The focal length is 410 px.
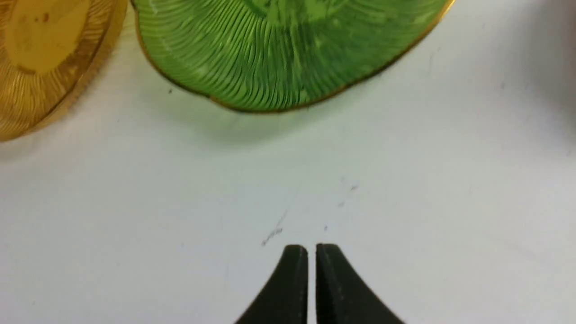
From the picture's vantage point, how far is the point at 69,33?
1.173 feet

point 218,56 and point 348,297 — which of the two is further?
point 218,56

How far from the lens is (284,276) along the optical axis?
9.4 centimetres

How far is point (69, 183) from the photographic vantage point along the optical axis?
34.6 centimetres

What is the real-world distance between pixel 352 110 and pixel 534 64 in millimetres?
109

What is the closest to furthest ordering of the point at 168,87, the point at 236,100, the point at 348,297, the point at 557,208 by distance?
the point at 348,297
the point at 557,208
the point at 236,100
the point at 168,87

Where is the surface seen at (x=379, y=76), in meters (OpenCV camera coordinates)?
(0.055, -0.062, 0.270)

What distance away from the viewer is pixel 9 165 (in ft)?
1.225

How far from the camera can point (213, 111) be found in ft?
1.015

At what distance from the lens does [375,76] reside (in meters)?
0.271

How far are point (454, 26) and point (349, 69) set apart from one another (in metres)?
0.072

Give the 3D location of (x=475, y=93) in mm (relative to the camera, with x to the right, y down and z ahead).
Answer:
(109, -46, 249)

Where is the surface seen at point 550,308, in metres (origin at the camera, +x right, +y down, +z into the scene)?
(0.136, 0.075, 0.219)

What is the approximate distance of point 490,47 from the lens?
0.818 feet

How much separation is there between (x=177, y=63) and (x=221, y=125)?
0.053 m

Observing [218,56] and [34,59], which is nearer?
[218,56]

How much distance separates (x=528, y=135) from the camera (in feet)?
0.773

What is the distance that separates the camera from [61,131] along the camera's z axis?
357mm

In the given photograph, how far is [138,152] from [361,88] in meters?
0.182

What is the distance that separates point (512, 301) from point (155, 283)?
0.773 ft

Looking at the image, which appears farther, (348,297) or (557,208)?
(557,208)

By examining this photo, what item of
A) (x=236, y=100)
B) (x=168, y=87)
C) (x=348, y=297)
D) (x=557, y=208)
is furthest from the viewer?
(x=168, y=87)

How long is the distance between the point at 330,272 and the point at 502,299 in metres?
0.175
